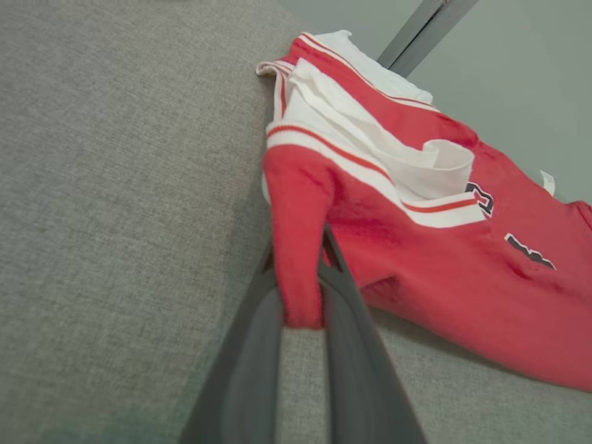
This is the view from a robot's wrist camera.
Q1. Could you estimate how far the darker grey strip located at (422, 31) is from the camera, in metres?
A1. Approximately 0.540 metres

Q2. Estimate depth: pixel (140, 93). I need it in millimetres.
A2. Approximately 142 millimetres

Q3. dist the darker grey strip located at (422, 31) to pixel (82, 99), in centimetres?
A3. Approximately 60.7 centimetres

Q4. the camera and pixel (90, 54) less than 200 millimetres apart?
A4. Yes

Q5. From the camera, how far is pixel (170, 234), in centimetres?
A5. Approximately 11.9 centimetres

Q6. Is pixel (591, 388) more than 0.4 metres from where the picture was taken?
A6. No

